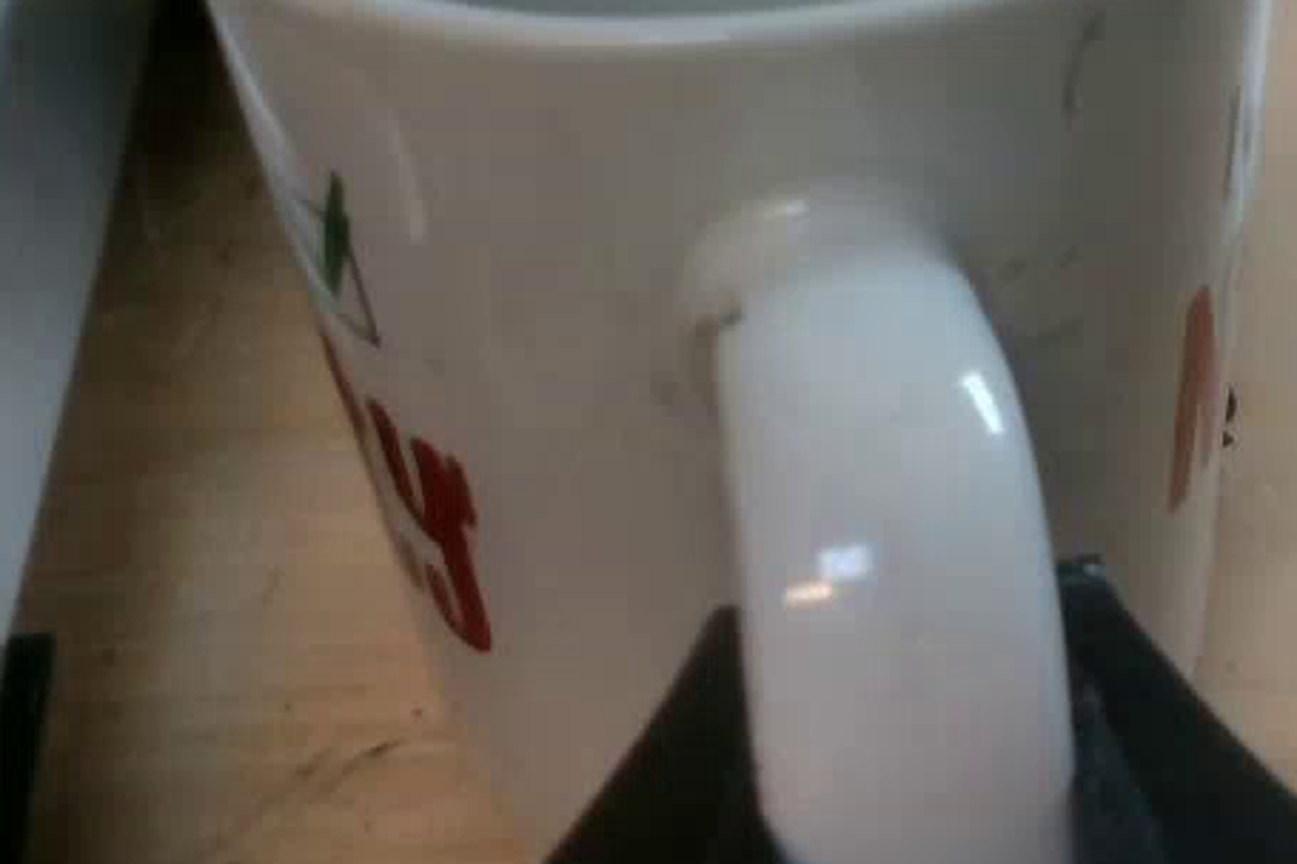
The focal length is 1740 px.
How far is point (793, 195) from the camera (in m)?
0.107
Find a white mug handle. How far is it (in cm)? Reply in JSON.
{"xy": [902, 640], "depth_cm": 8.5}
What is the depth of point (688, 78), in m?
0.103
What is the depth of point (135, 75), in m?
0.226
